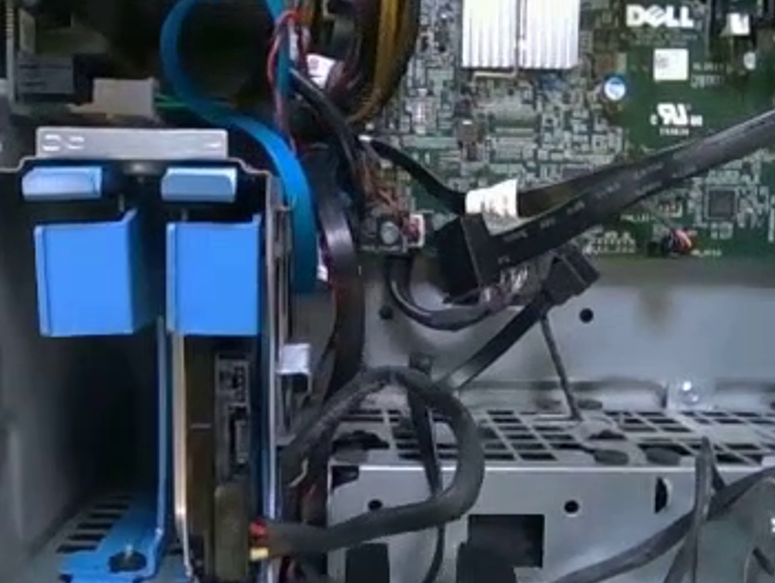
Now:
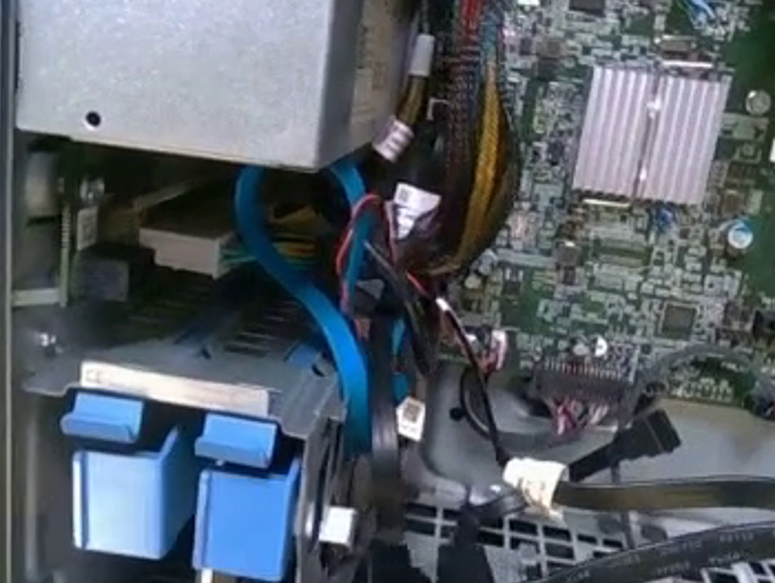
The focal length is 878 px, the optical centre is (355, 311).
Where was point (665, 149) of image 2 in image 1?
[537, 21]
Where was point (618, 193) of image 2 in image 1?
[504, 66]
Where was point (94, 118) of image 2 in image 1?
out of view
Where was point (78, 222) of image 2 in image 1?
[20, 22]
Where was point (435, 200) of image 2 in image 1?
[342, 66]
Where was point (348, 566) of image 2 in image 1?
[310, 411]
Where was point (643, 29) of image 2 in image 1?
out of view
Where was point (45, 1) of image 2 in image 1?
out of view
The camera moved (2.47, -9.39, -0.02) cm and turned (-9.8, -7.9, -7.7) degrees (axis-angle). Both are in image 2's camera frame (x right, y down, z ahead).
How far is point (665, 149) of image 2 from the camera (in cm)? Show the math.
Same point in image 1: (537, 21)
Lens distortion: small
Corrected for the turn = (537, 21) rotated by (9.8, 7.9, 7.7) degrees = (740, -135)
Disparity in y = -135 - 149 = -284 px
Pixels from centre = -135 - 311 = -446 px
Depth = (focal length * move down - pixels from centre * move ahead) / disparity = (878 * (-9.39) - (-446) * (-0.02)) / (-284) = (-8244.42 - 8.92) / (-284) = -8253.34 / (-284) = 29.1 cm
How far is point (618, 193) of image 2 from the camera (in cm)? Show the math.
Same point in image 1: (504, 66)
Lens distortion: small
Corrected for the turn = (504, 66) rotated by (9.8, 7.9, 7.7) degrees = (693, -85)
Disparity in y = -85 - 193 = -278 px
Pixels from centre = -85 - 311 = -396 px
Depth = (focal length * move down - pixels from centre * move ahead) / disparity = (878 * (-9.39) - (-396) * (-0.02)) / (-278) = (-8244.42 - 7.92) / (-278) = -8252.34 / (-278) = 29.7 cm
